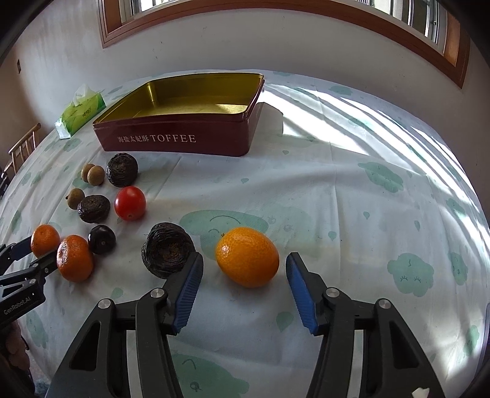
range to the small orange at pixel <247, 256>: 10.6 centimeters
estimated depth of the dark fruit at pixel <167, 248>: 11.4 centimeters
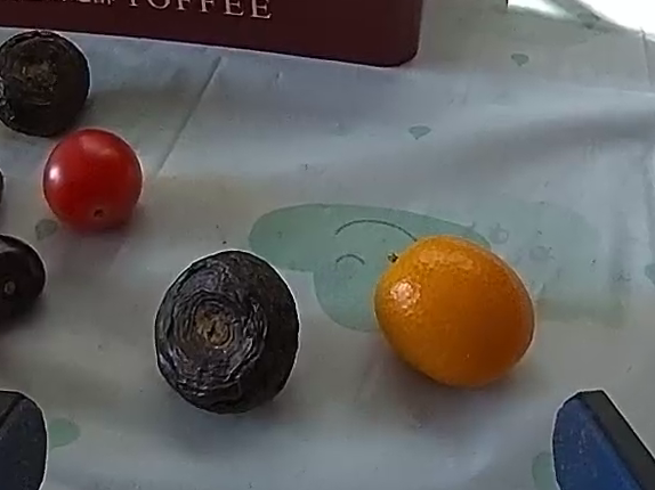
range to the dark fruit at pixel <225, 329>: 16.6 centimeters
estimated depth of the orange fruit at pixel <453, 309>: 16.3 centimeters
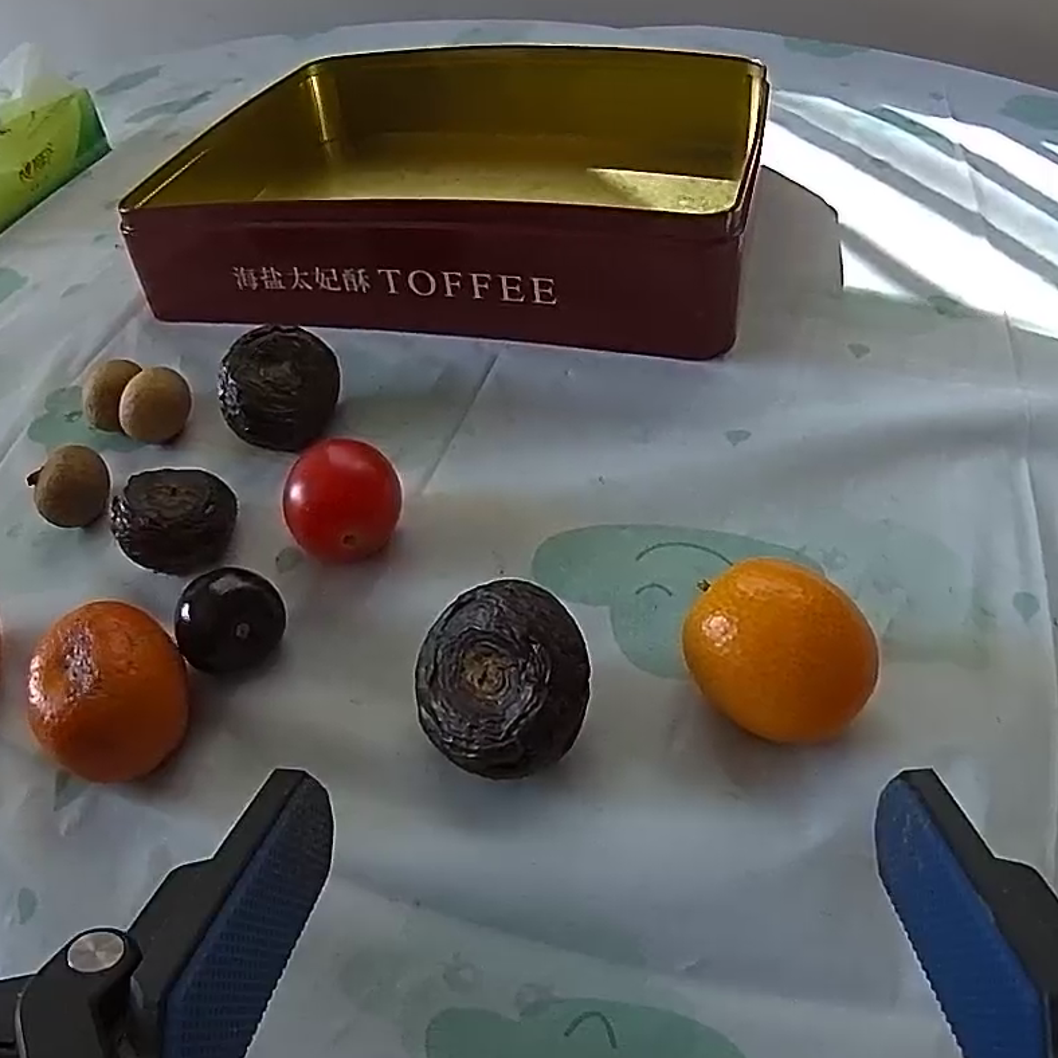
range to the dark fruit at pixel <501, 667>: 16.1 centimeters
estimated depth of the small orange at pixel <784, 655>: 15.7 centimeters
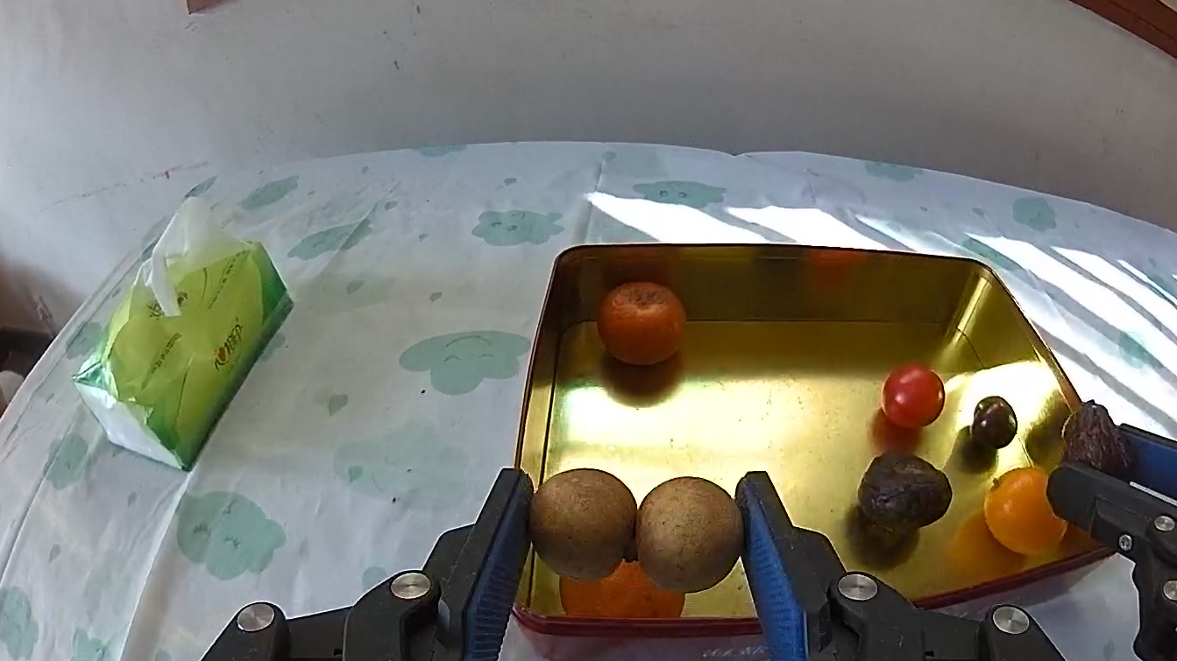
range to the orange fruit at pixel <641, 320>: 24.8 centimeters
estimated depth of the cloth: 24.1 centimeters
